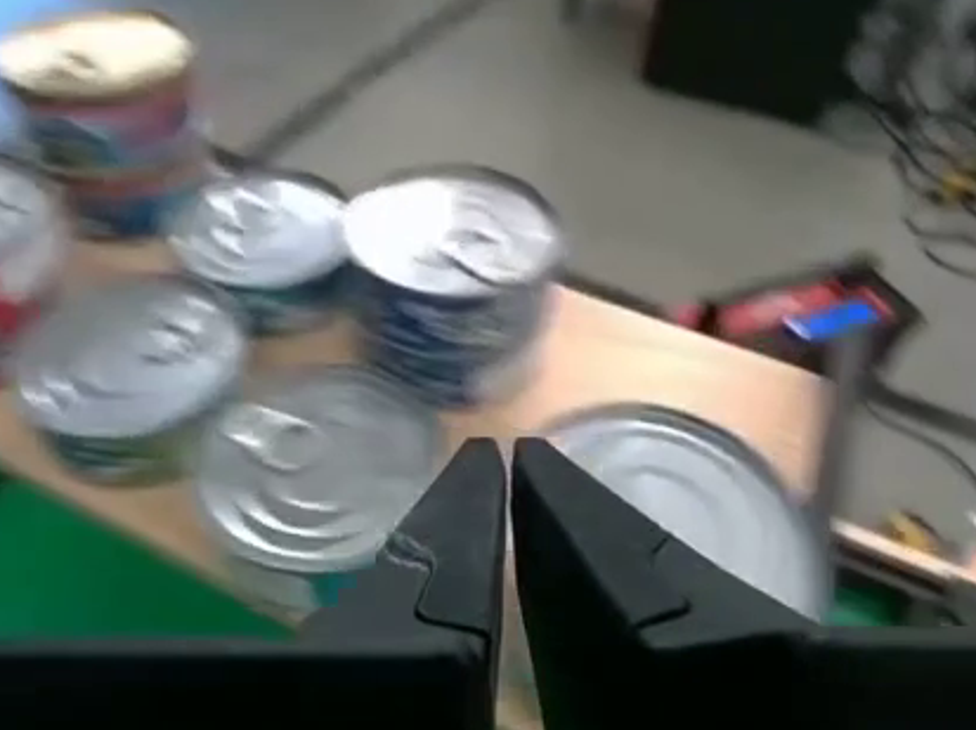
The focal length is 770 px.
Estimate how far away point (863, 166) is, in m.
2.236
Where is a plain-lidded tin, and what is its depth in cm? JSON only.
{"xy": [133, 355], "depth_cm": 28.3}
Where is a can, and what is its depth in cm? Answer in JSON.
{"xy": [454, 235], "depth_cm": 29.0}
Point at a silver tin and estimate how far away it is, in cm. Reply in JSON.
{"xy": [679, 468], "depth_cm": 22.4}
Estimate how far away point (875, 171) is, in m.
2.219
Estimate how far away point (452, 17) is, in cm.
285.7
